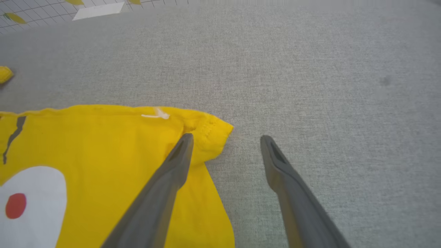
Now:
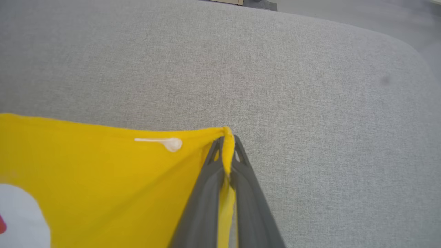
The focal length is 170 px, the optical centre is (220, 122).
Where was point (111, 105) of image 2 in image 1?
[105, 92]
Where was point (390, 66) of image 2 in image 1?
[403, 13]
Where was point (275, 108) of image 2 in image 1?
[277, 67]
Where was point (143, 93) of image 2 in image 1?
[136, 77]
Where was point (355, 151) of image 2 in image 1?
[389, 97]
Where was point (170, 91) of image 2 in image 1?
[162, 71]
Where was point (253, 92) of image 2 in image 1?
[249, 57]
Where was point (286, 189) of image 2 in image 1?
[308, 149]
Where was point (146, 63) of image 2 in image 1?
[140, 53]
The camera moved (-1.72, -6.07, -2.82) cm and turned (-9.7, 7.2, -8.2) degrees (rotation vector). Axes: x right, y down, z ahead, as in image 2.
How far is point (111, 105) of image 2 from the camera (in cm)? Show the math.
In image 1: (105, 92)
Lens distortion: small
Corrected for the turn = (105, 92) rotated by (9.7, -7.2, 8.2) degrees = (71, 35)
Parallax in y = 35 - 105 = -70 px
Pixels from centre = 35 - 122 = -87 px
Depth = (focal length * move down - pixels from centre * move ahead) / parallax = (170 * (-6.07) - (-87) * (-2.82)) / (-70) = (-1031.9 - 245.34) / (-70) = -1277.24 / (-70) = 18.2 cm
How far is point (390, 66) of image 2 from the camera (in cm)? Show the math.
In image 1: (403, 13)
Lens distortion: too large to triangulate
Depth ≈ 23.8 cm
